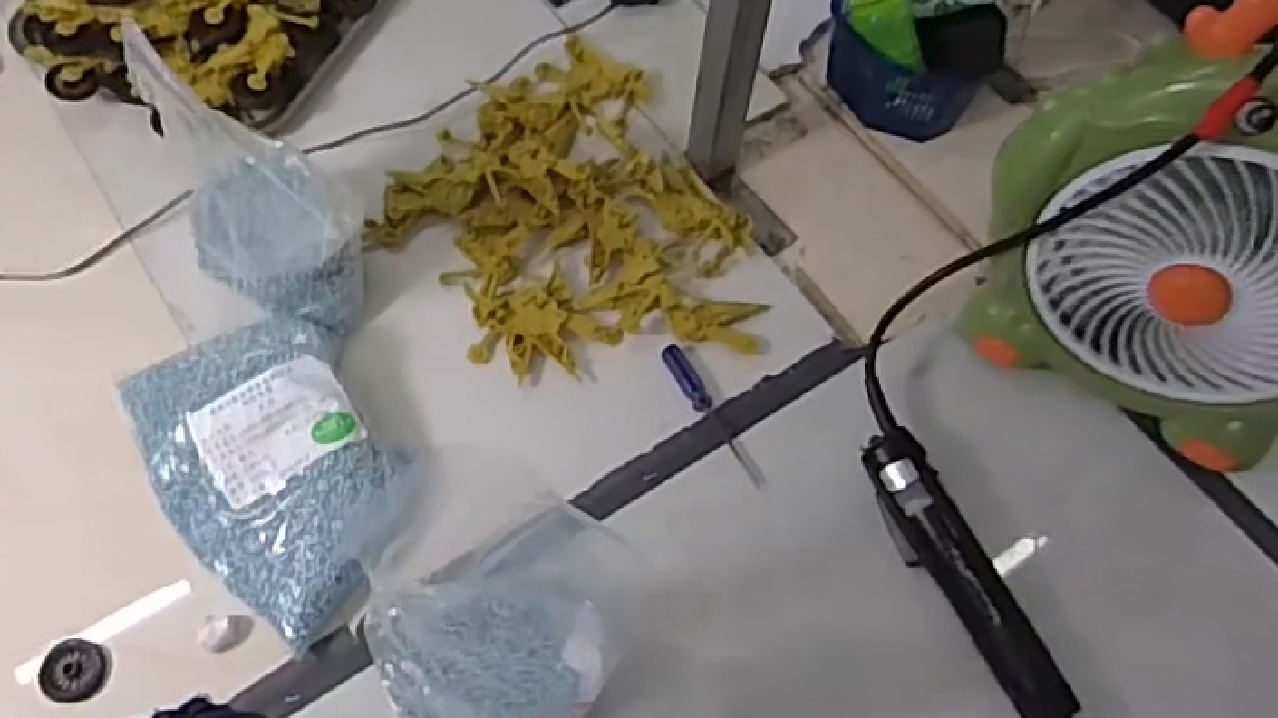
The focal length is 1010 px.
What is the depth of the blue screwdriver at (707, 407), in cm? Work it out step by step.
Edge pixels: (666, 345), (757, 487)
Physical span across the line of sight ≈ 11.7 cm
Span in the image = sqrt((757 - 666)^2 + (487 - 345)^2) = 169 px
Distance from the camera = focal length * physical span / span in the image = 1010 * 11.7 / 169 = 69.9 cm
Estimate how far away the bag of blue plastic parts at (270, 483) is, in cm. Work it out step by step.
Edge pixels: (211, 339), (334, 628)
Physical span across the line of sight ≈ 20.7 cm
Span in the image = sqrt((334 - 211)^2 + (628 - 339)^2) = 314 px
Distance from the camera = focal length * physical span / span in the image = 1010 * 20.7 / 314 = 66.6 cm
